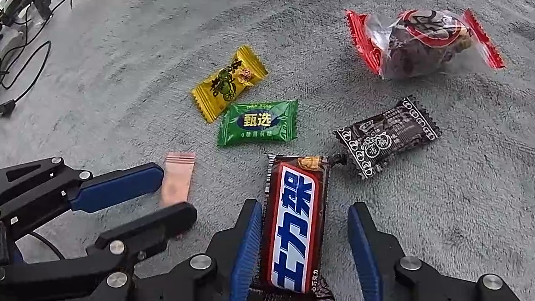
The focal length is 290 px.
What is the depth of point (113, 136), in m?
0.175
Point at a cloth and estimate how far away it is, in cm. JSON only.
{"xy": [523, 192], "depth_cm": 11.3}
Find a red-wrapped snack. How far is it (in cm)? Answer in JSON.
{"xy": [424, 42], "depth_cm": 12.5}
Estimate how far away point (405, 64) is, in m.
0.135
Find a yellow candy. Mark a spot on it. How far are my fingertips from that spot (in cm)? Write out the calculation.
Where the fingertips would meet: pixel (304, 215), depth ≈ 12.9 cm
Yellow candy: pixel (222, 88), depth ≈ 16.2 cm
Ahead = object depth - fingertip depth = 16.2 - 12.9 = 3.3 cm
Right of the fingertips ≈ -4.8 cm
Down from the fingertips ≈ -6.5 cm
Distance = sqrt(ahead^2 + right^2 + down^2) = sqrt(3.3^2 + (-4.8)^2 + (-6.5)^2) = 8.7 cm
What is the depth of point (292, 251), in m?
0.107
